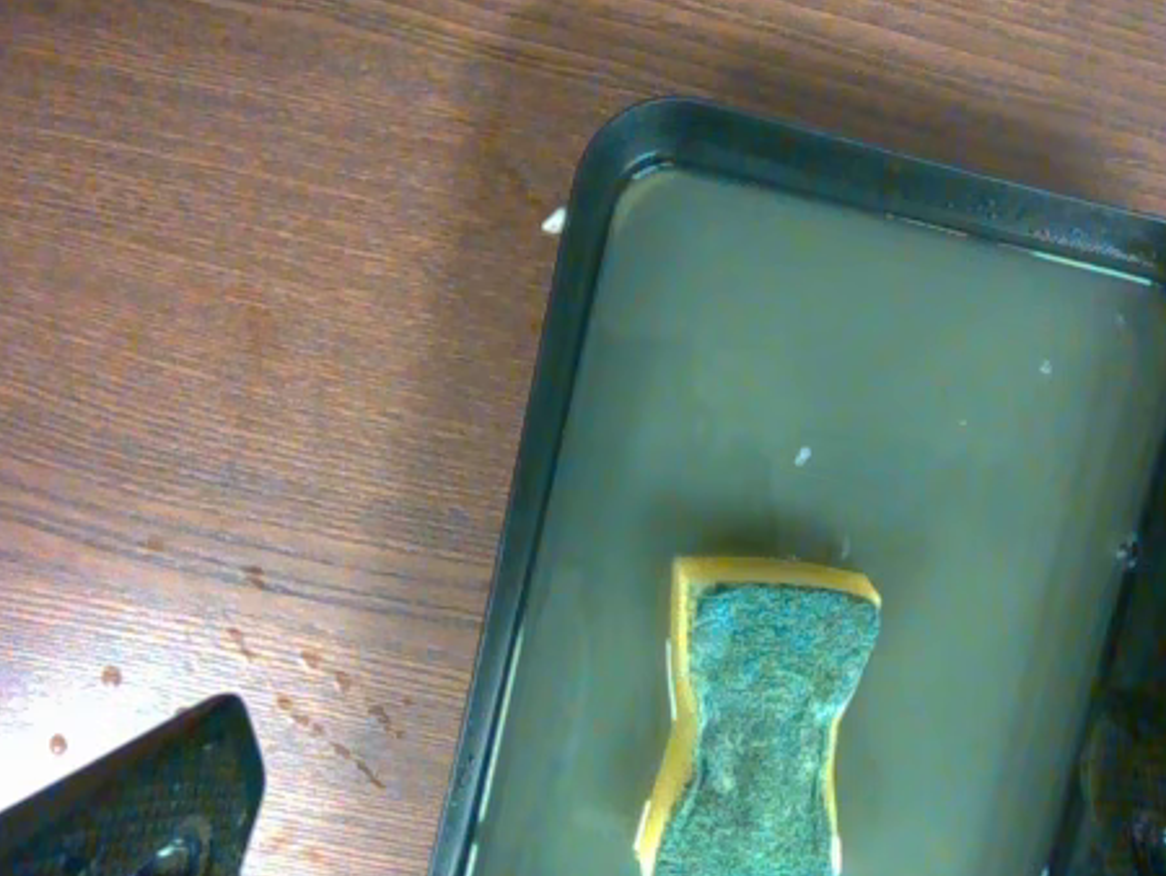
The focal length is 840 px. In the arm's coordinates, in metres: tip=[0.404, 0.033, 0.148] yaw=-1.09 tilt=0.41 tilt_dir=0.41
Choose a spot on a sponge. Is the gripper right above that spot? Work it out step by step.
Sponge: at (770, 618)
Spot straight below the gripper: (659, 529)
Gap right in the image ≈ 0.029 m
Gap up in the image ≈ -0.020 m
Image right, in the arm's axes = (cos(yaw), sin(yaw)) = (cos(-1.09), sin(-1.09)) = (0.462, -0.887)
Image up, in the arm's axes = (-sin(yaw), cos(yaw)) = (0.887, 0.462)
Move = gap right × image right + gap up × image up = 0.029 × (0.462, -0.887) + (-0.020) × (0.887, 0.462) = (-0.004, -0.035) m
New position = tip + move = (0.404, 0.033) + (-0.004, -0.035) = (0.400, -0.002) m
Distance to move = √((-0.004)² + (-0.035)²) = 0.035 m
Lined up (within 0.02 m)? 0.035 ≥ 0.02, so no
